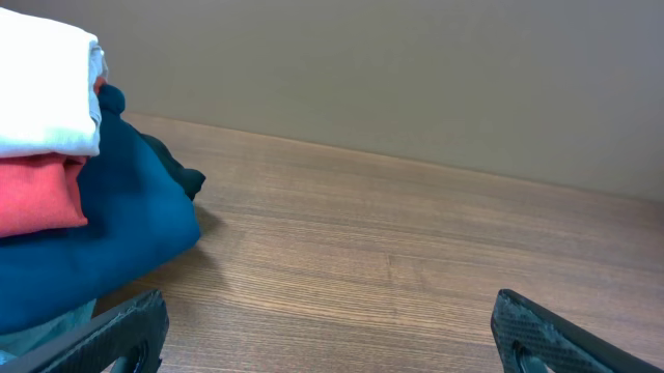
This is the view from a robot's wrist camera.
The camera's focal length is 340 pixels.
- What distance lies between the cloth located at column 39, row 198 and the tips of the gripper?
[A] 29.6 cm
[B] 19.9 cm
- B
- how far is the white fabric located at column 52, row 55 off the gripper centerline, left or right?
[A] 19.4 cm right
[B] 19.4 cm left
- B
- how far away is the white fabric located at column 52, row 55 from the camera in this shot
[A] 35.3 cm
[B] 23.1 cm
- B
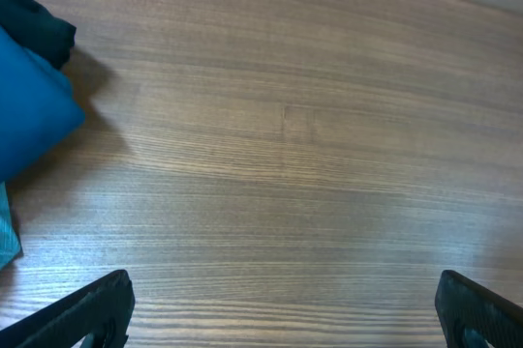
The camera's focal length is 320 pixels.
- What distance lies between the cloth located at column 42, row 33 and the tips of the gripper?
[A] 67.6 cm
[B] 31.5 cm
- B
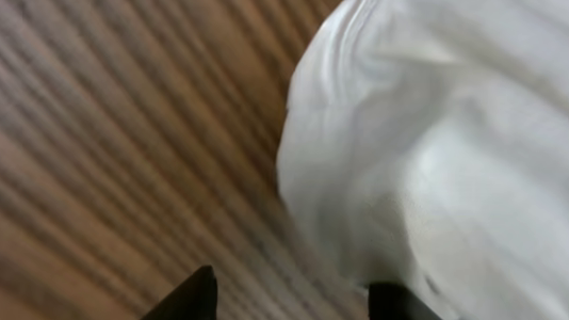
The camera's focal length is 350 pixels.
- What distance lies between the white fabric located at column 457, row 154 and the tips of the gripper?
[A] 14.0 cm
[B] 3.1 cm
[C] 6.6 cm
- C
